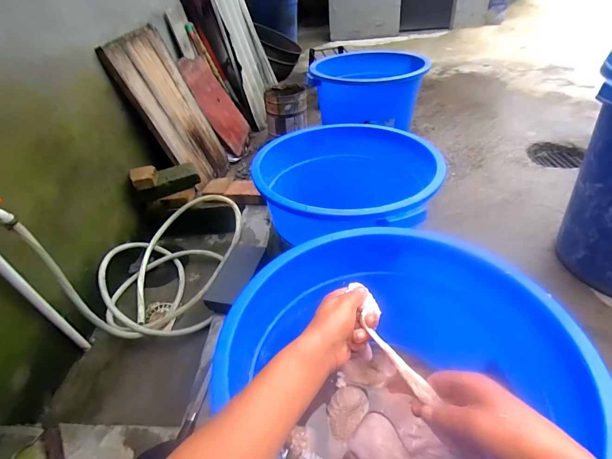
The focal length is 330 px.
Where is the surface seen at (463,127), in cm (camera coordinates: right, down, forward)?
(101.4, -65.4, 212.0)

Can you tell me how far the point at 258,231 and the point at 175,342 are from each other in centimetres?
46.8

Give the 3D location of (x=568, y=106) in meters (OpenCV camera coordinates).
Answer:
(1.752, -0.818, 2.201)

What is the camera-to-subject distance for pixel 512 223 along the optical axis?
1436 millimetres

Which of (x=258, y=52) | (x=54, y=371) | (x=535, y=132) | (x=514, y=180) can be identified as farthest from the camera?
(x=258, y=52)

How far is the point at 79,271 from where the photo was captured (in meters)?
1.075

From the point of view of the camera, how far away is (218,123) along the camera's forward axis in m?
1.969

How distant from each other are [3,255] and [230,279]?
57.0 cm

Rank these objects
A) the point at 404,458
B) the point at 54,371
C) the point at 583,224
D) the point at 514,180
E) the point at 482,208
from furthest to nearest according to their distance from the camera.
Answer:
the point at 514,180 > the point at 482,208 > the point at 583,224 > the point at 54,371 > the point at 404,458

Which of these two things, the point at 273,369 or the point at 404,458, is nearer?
the point at 273,369

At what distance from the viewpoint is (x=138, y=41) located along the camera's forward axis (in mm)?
1460

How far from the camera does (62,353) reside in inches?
40.25

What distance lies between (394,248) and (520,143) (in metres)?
1.814

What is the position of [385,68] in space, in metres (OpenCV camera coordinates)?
(0.380, -0.774, 1.584)

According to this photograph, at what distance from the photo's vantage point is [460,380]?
0.334 m

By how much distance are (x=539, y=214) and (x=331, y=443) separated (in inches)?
53.88

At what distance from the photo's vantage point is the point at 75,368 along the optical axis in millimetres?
1041

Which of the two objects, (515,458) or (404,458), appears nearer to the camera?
(515,458)

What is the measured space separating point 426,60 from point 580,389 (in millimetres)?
1426

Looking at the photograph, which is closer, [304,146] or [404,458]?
[404,458]

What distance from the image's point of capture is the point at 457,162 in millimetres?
1861

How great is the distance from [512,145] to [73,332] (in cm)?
232.4

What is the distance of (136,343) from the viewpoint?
111.3 cm
